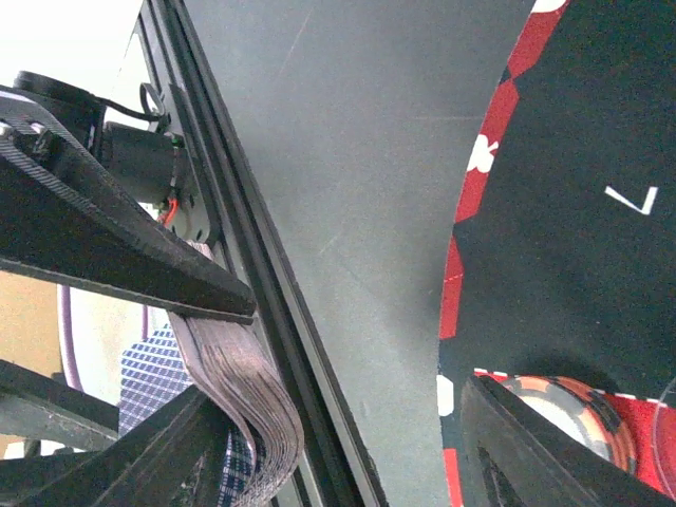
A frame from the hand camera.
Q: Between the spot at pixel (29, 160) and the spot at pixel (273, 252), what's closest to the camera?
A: spot at pixel (29, 160)
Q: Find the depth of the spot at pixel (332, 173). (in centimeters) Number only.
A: 23.0
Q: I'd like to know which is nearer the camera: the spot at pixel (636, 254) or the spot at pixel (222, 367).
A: spot at pixel (222, 367)
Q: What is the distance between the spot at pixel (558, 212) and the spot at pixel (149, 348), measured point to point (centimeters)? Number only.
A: 13.9
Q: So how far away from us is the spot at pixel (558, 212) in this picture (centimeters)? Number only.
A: 13.9
